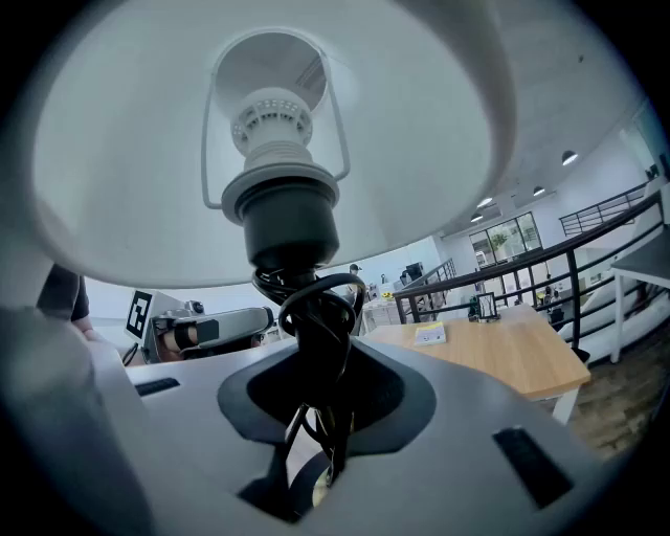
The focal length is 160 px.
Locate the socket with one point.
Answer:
[277, 198]

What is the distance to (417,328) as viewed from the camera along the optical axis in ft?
3.48

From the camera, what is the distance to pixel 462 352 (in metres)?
0.59

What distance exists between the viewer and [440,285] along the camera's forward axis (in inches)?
47.00

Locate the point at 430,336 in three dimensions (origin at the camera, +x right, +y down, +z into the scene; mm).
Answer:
(596, 443, 838)

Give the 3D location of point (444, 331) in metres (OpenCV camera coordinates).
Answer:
(0.718, 0.433, 0.863)

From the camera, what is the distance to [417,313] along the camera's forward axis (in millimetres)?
1362

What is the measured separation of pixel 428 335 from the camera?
0.87 meters

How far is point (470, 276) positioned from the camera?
40.05 inches

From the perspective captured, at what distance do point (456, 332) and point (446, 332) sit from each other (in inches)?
2.77

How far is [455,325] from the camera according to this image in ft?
2.86

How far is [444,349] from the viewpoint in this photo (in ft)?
2.22
